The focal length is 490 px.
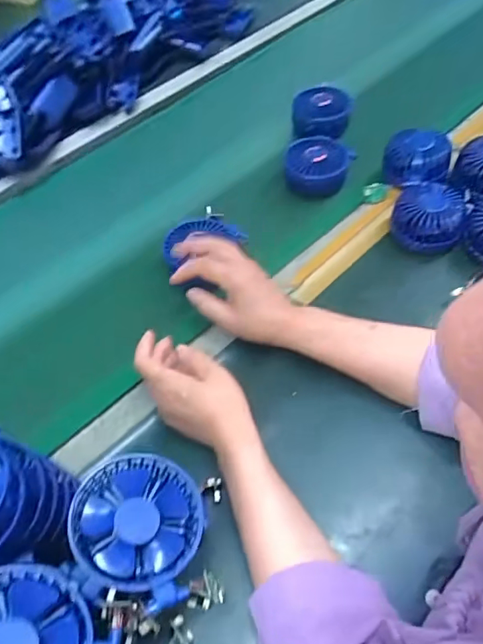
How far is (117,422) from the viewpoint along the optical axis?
0.501 metres

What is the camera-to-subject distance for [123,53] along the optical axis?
88.7 centimetres

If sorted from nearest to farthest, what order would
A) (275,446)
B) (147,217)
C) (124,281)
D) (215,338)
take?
1. (275,446)
2. (215,338)
3. (124,281)
4. (147,217)

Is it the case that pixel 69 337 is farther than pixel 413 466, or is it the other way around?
pixel 69 337

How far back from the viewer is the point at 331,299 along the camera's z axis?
0.596 m

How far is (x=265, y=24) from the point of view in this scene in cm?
100.2

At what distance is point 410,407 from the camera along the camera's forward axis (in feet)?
1.571

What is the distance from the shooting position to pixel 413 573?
1.296 ft

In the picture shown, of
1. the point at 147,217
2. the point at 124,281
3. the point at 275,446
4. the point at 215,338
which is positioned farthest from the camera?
the point at 147,217

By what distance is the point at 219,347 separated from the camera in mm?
552

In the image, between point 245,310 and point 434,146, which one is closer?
point 245,310

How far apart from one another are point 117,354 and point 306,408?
239mm

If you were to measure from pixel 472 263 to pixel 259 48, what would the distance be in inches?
23.92

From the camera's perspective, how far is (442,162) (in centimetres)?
66.2

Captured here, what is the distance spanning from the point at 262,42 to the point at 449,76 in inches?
13.24

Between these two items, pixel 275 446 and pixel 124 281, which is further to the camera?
pixel 124 281

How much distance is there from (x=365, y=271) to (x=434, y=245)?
0.282ft

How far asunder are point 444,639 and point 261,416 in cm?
29.1

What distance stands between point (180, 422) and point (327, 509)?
16.2cm

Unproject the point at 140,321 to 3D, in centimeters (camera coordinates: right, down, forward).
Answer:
(-12.1, 0.3, 60.1)

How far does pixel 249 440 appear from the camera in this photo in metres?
0.439

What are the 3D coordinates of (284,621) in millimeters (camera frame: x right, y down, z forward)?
(31, 216, 326)

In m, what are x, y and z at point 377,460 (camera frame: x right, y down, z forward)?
(0.133, 0.136, 0.464)
